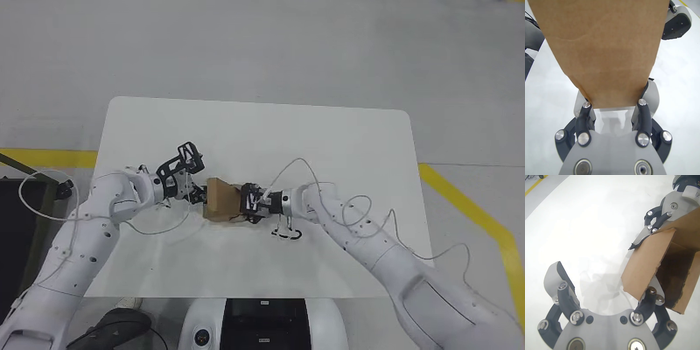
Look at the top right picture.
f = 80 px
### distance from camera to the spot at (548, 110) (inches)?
I'd estimate 6.9 in.

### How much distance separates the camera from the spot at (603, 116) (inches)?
The depth is 6.3 in.

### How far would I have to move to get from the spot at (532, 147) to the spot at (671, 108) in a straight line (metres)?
I'd say 0.289 m.

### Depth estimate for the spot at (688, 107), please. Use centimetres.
Maybe 14.9 cm.

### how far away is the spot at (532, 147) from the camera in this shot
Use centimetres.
That's 15.0 cm.

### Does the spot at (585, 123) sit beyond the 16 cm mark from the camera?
Nope

